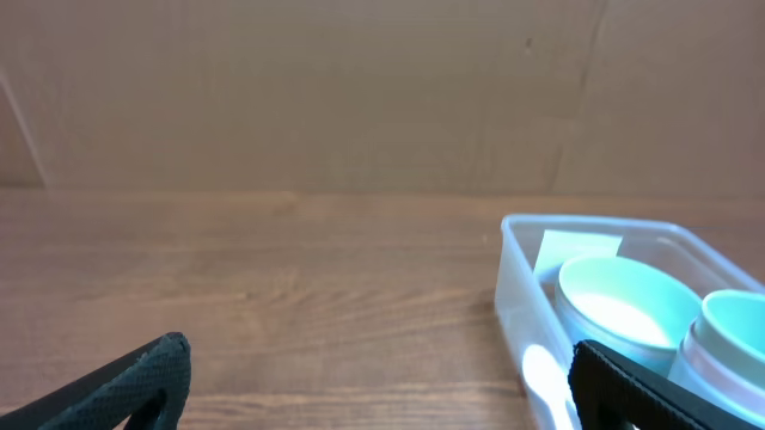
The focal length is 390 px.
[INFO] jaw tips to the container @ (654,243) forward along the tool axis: 26.2 centimetres
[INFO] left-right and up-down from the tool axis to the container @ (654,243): right by 26.9 centimetres; down by 12.0 centimetres
